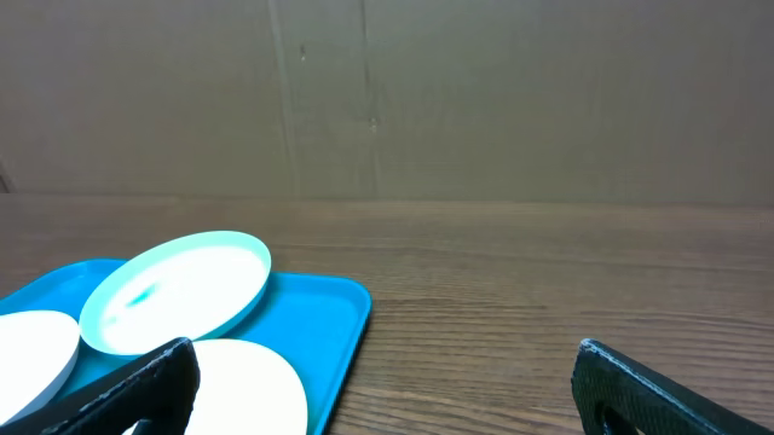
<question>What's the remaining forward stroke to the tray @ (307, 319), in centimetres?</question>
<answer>23.9</answer>
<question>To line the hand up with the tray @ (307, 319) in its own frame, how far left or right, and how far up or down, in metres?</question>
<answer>0.077 to the left, 0.184 down</answer>
